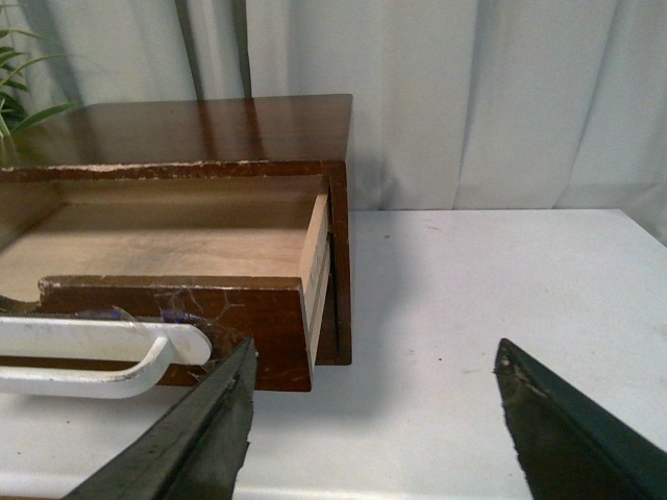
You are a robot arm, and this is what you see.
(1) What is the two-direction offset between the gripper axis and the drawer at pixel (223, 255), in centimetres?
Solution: Left by 10.4 cm; down by 11.1 cm
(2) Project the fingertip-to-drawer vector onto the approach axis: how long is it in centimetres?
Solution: 23.6 cm
